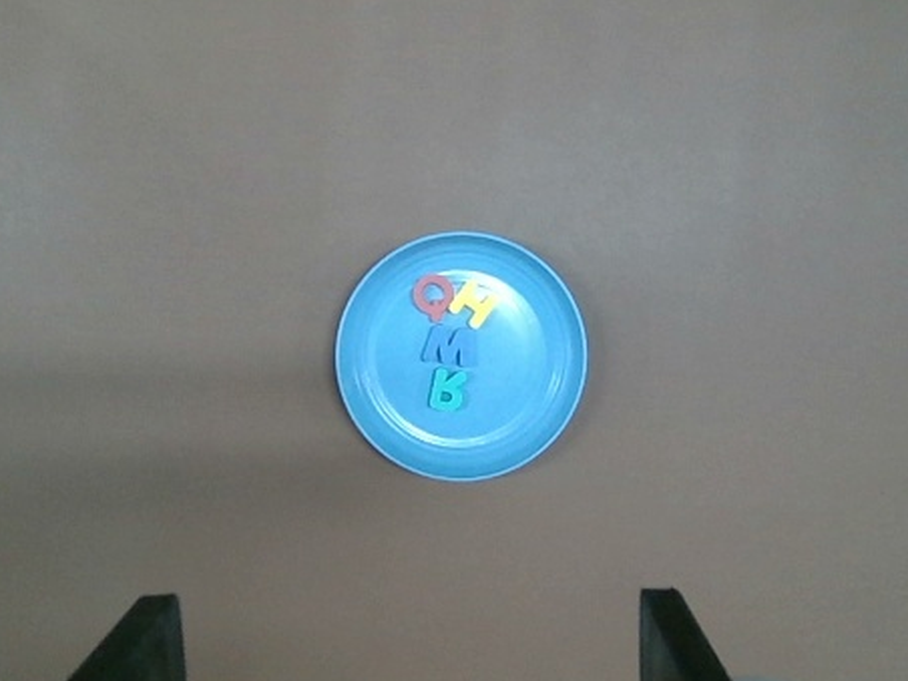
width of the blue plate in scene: 19.6 centimetres
